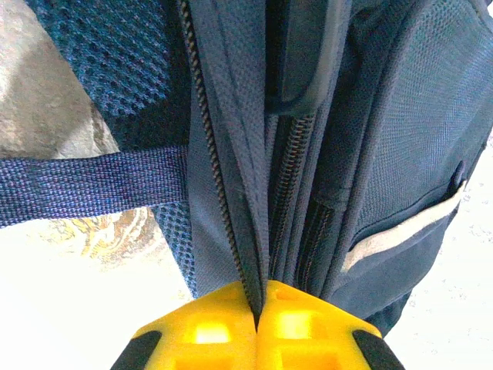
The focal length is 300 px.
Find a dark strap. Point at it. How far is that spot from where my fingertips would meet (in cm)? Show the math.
Where the fingertips would meet: at (250, 297), depth ~ 9.3 cm
Dark strap: at (127, 180), depth ~ 11.6 cm
Ahead = object depth - fingertip depth = 11.6 - 9.3 = 2.3 cm
Right of the fingertips ~ -4.7 cm
Down from the fingertips ~ -3.6 cm
Straight-line distance = sqrt(ahead**2 + right**2 + down**2) = sqrt(2.3**2 + (-4.7)**2 + (-3.6)**2) = 6.4 cm
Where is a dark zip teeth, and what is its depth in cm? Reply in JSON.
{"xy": [216, 165], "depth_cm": 7.1}
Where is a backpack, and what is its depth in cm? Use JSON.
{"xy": [298, 154], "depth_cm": 9.4}
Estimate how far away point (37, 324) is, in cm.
12.4
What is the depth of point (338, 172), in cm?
12.5
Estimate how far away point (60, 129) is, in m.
0.104
